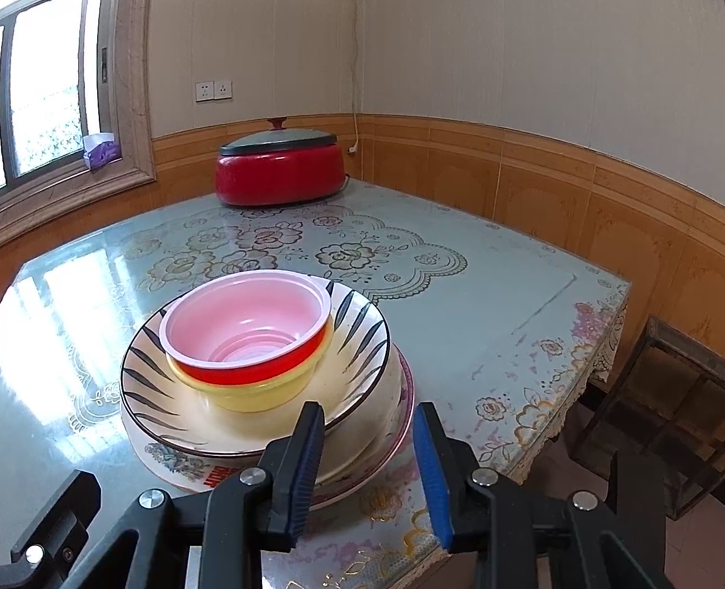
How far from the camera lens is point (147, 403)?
17.0cm

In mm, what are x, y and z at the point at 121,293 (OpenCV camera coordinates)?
(-356, -8, 415)

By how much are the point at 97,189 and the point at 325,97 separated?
1.204 m

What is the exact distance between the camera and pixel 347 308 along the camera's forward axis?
0.857 ft

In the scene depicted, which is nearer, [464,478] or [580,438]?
[464,478]

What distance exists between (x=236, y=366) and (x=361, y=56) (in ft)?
6.499

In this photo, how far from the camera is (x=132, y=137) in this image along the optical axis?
108.3cm

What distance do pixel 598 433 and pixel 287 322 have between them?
1400 mm

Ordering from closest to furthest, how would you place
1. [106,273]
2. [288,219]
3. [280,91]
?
[106,273], [288,219], [280,91]

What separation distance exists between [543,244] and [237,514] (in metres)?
0.649

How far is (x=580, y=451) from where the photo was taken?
101.7 centimetres

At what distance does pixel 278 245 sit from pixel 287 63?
54.45 inches

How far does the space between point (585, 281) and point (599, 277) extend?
0.046m

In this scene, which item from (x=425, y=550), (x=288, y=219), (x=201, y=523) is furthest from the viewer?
(x=288, y=219)

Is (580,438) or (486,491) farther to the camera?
(580,438)

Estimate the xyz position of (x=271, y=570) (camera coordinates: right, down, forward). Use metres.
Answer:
(-0.055, 0.160, 0.146)

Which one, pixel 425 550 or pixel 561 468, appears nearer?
pixel 425 550

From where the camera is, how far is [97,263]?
515 millimetres

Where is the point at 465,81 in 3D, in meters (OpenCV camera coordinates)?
(0.434, -0.928, 1.218)

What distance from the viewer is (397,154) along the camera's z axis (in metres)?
1.673

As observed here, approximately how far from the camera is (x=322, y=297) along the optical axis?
0.226m

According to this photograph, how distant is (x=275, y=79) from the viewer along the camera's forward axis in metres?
1.387

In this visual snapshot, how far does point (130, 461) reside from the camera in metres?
0.198
